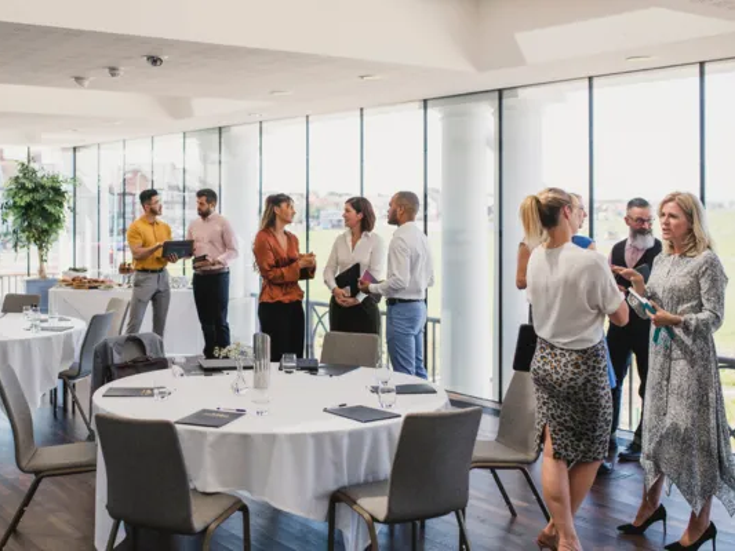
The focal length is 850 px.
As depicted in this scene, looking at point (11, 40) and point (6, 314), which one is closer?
point (11, 40)

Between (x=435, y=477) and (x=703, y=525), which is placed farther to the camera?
(x=703, y=525)

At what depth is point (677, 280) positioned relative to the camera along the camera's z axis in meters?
4.10

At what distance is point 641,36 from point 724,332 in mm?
2350

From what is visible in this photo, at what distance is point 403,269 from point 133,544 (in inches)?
116

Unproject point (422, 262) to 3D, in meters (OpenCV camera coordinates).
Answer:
(0.42, -0.10, 6.44)

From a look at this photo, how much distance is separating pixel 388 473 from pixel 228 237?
509 cm

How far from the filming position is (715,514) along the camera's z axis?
4.88 m

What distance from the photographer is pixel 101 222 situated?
14268 mm

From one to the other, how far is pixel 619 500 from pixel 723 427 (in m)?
1.16

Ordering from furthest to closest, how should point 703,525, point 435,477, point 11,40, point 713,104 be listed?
point 713,104 → point 11,40 → point 703,525 → point 435,477

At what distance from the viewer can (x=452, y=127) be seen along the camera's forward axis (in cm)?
803

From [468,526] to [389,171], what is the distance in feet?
16.3

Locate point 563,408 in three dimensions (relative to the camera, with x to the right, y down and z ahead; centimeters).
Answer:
(90, 61, 393)

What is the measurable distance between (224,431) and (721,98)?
15.0ft

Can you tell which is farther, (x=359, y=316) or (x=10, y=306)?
(x=10, y=306)

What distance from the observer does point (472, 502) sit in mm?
5021

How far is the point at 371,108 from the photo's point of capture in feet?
29.3

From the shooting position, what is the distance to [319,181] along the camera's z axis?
32.5ft

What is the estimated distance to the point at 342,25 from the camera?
6010 mm

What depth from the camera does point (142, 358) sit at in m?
5.09

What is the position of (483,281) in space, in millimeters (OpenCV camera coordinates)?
(1088, 58, 8016)

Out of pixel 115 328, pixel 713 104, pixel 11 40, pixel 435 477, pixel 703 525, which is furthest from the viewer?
pixel 115 328
